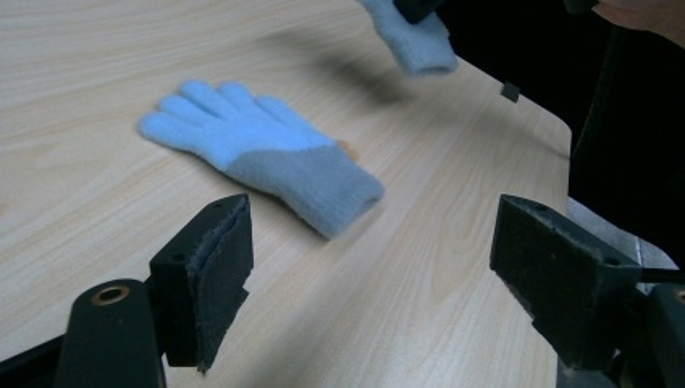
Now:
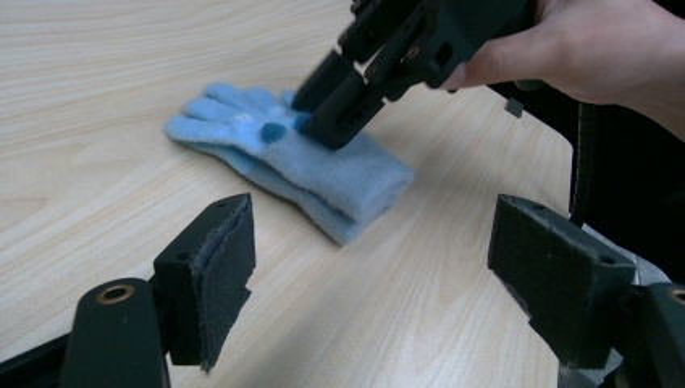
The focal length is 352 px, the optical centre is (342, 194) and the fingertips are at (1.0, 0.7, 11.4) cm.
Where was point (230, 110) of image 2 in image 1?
[204, 109]
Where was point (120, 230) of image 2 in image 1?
[88, 235]
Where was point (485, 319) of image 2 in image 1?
[480, 314]
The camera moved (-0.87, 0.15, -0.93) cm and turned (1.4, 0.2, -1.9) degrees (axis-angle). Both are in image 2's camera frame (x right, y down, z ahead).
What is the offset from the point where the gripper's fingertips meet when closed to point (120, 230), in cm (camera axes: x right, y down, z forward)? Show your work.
In image 1: (88, 235)
Lens distortion: small
Without the rotation = (88, 235) rotated by (-1.4, -0.2, 1.9) degrees = (84, 235)
Parallax in x = 84 - 120 = -36 px
Pixels from centre = 84 - 342 = -258 px
Depth = (focal length × move right - pixels from centre × move ahead) / parallax = (352 × (-0.87) - (-258) × (-0.93)) / (-36) = (-306.24 - 239.94) / (-36) = -546.18 / (-36) = 15.2 cm
Right of the camera = (x - centre x) × depth / focal length = (120 - 342) × 15.2 / 352 = -9.6 cm
Down from the camera = (y - centre y) × depth / focal length = (230 - 194) × 15.2 / 352 = 1.6 cm
Offset = (right, down, depth) - fingertips = (-9.6, 1.6, 15.2) - (1.0, 0.7, 11.4) = (-10.6, 0.9, 3.8) cm
Between the fingers? no
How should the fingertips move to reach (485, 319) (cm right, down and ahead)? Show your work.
In image 1: (480, 314)
Lens distortion: small
Without the rotation = (480, 314) rotated by (-1.4, -0.2, 1.9) degrees = (476, 328)
Parallax in x = 476 - 485 = -9 px, too small to triangulate
Depth by eye ≈ 19.0 cm
Right of the camera = (x - centre x) × depth / focal length = (485 - 342) × 19.0 / 352 = 7.7 cm
Down from the camera = (y - centre y) × depth / focal length = (319 - 194) × 19.0 / 352 = 6.7 cm
Offset = (right, down, depth) - fingertips = (7.7, 6.7, 19.0) - (1.0, 0.7, 11.4) = (6.7, 6.0, 7.6) cm
Between the fingers? no
